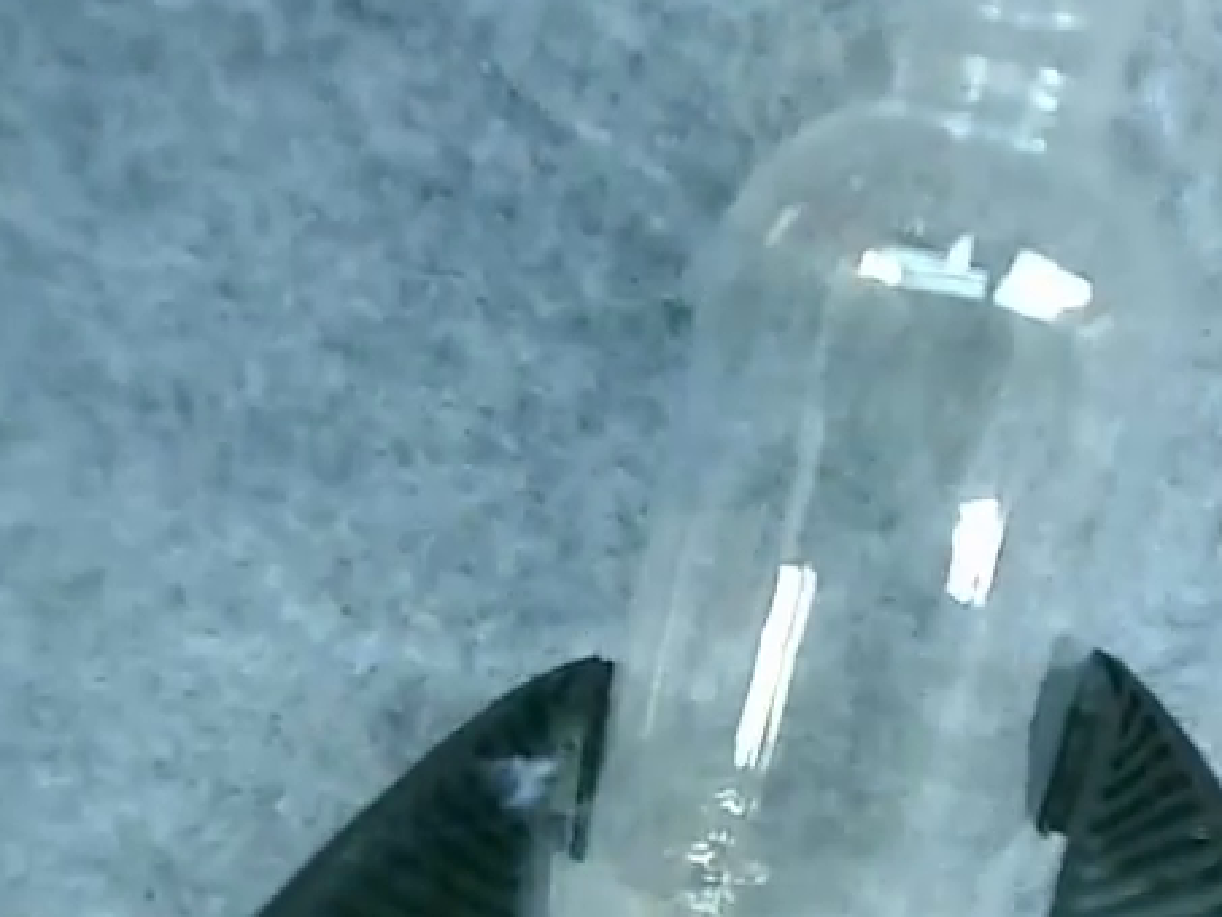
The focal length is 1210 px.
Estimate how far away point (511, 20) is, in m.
0.114
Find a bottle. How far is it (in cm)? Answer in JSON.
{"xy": [937, 289], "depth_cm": 11.7}
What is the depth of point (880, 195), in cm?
11.7
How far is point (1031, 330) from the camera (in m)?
0.119
